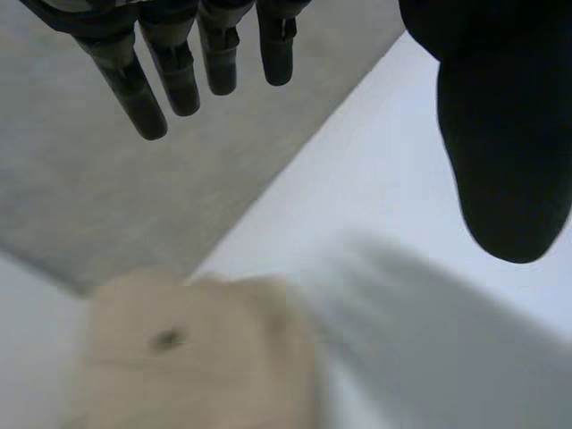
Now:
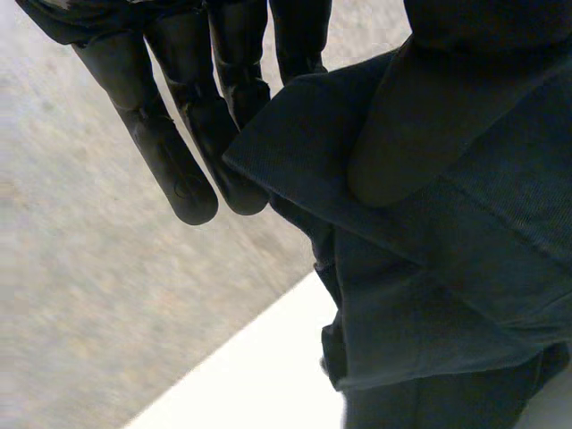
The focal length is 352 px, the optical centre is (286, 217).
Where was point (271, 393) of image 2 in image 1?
[361, 156]
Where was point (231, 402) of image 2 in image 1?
[322, 180]
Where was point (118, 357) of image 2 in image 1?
[204, 179]
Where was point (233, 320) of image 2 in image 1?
[301, 131]
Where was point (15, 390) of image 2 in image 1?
[128, 216]
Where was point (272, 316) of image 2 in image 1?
[339, 116]
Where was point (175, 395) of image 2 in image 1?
[263, 202]
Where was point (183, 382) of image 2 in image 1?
[267, 192]
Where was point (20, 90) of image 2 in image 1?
out of view
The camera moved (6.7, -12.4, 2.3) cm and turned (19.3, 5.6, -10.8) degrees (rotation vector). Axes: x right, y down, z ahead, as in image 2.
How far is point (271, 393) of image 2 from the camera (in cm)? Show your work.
In image 1: (361, 156)
Lens distortion: small
Without the rotation = (361, 156) rotated by (-19.3, -5.6, 10.8) degrees = (325, 287)
Disparity in y = 287 - 393 = -106 px
Pixels from centre = 287 - 217 = 70 px
Depth = (focal length * move down - pixels from centre * move ahead) / disparity = (352 * (-12.4) - 70 * 2.3) / (-106) = (-4364.8 - 161) / (-106) = -4525.8 / (-106) = 42.7 cm
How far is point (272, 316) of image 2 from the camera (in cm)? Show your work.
In image 1: (339, 116)
Lens distortion: small
Without the rotation = (339, 116) rotated by (-19.3, -5.6, 10.8) degrees = (309, 245)
Disparity in y = 245 - 316 = -71 px
Pixels from centre = 245 - 217 = 28 px
Depth = (focal length * move down - pixels from centre * move ahead) / disparity = (352 * (-12.4) - 28 * 2.3) / (-71) = (-4364.8 - 64.4) / (-71) = -4429.2 / (-71) = 62.4 cm
